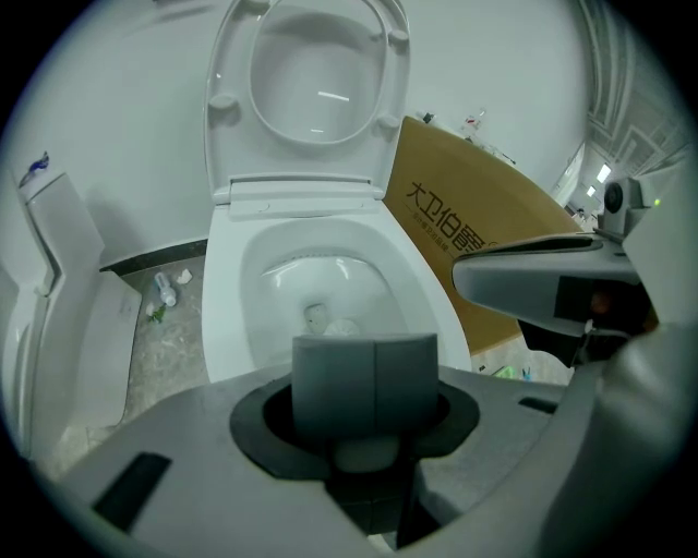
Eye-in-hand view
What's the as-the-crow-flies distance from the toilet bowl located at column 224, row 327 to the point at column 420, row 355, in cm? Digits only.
19
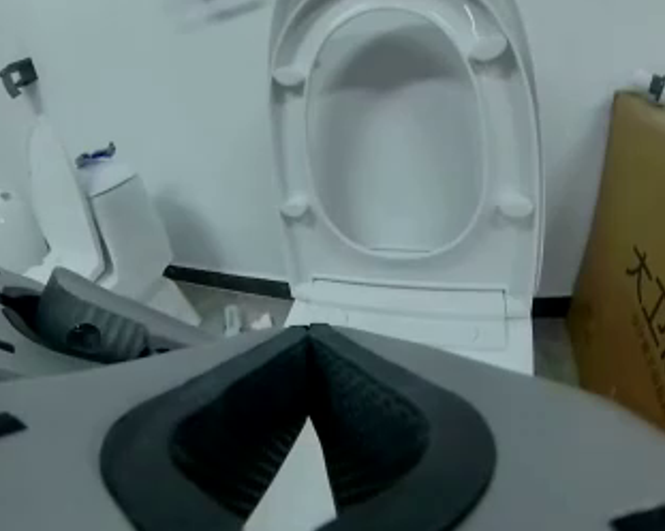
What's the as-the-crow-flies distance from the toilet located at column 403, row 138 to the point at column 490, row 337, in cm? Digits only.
31
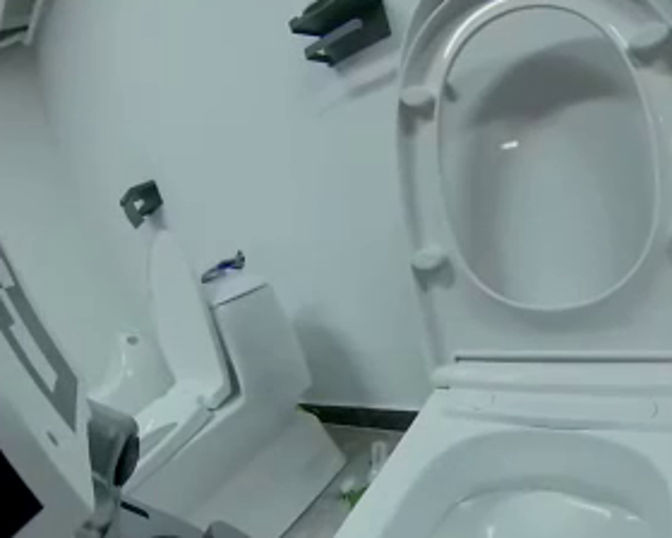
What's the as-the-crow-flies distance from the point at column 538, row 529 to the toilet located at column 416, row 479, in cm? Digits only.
19
